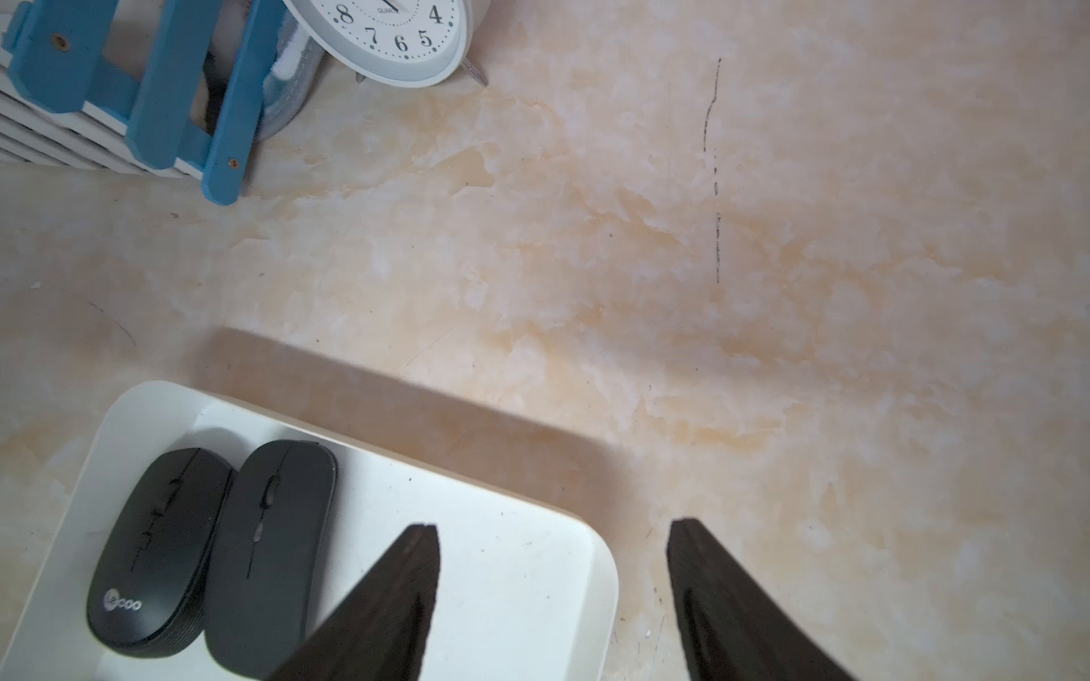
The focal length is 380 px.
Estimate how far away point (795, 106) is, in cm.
25.2
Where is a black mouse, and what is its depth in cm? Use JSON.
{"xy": [145, 599], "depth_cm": 19.0}
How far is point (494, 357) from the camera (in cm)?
23.4
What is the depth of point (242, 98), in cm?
24.2
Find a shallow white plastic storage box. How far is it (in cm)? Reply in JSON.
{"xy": [528, 573], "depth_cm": 21.2}
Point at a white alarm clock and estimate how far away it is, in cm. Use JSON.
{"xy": [403, 41], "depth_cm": 23.1}
